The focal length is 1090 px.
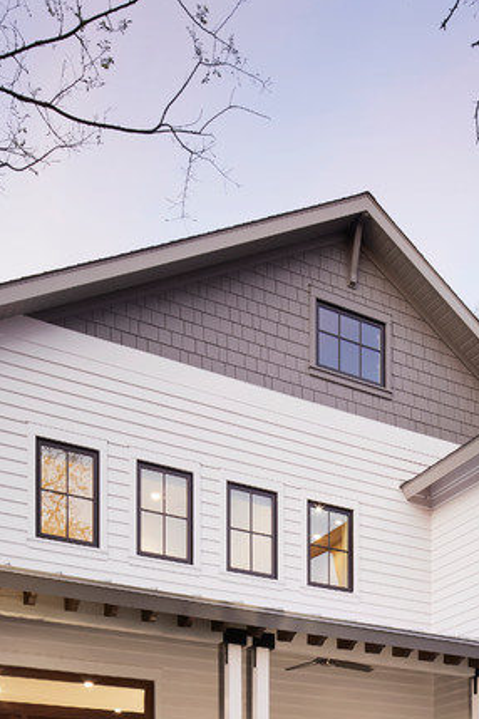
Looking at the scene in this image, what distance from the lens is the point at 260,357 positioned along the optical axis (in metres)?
13.5

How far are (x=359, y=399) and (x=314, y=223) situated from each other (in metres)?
2.25

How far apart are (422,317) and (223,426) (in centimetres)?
384

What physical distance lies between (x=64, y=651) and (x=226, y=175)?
23.7 feet

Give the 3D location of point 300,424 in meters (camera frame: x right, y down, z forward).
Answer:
(0.75, 0.80, 13.49)

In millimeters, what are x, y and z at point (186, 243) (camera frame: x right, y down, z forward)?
(-571, -1261, 12868)

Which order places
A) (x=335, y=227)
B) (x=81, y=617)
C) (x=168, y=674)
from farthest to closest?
(x=335, y=227), (x=168, y=674), (x=81, y=617)

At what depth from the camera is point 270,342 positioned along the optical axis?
13661 millimetres

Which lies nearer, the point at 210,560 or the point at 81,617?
the point at 81,617

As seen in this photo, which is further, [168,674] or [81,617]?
[168,674]

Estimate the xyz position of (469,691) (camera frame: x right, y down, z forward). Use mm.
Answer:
(2845, 4101, 13015)

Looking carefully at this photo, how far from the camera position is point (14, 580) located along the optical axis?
9230 millimetres

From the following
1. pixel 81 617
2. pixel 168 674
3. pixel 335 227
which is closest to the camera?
pixel 81 617

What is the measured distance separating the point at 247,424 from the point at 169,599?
3569mm

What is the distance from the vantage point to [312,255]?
1447cm

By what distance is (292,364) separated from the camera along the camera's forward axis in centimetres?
1373

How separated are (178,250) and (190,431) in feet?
6.61

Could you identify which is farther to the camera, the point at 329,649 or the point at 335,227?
the point at 335,227

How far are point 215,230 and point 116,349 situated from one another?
6.11 feet

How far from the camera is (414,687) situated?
1364 centimetres

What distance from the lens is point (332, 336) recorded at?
563 inches

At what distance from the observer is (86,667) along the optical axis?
38.3 ft

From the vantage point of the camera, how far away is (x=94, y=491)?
38.9 ft
